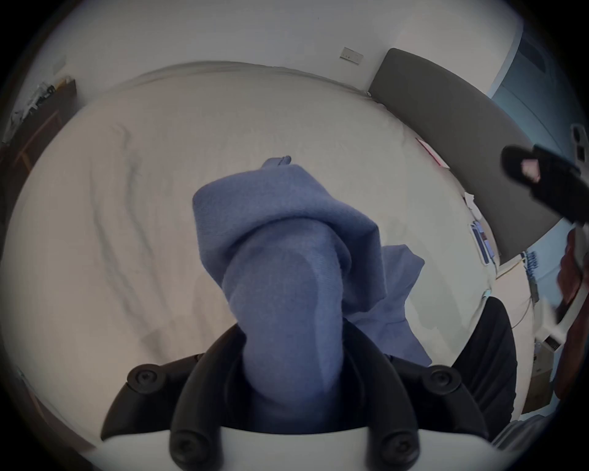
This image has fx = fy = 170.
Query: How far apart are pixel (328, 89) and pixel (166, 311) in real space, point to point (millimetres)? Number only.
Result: 1015
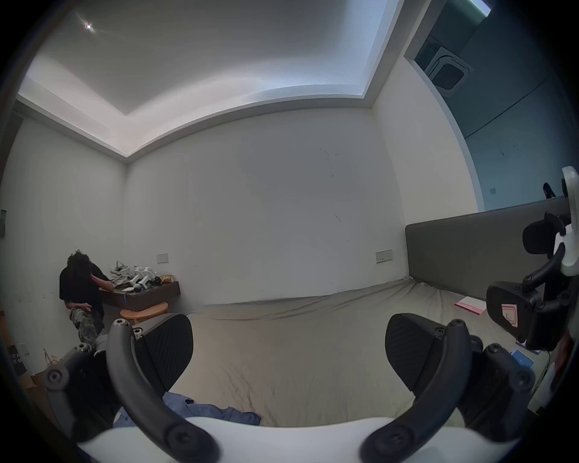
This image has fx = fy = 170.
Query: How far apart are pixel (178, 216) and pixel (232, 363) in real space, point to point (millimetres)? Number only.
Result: 1450
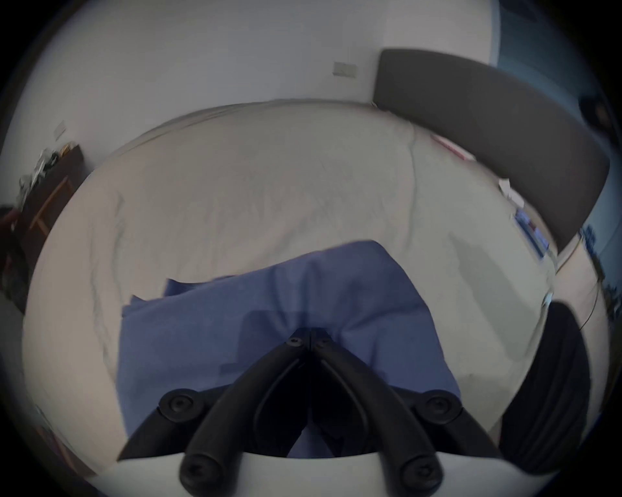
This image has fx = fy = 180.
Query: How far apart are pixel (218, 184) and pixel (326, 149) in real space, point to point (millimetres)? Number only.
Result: 242
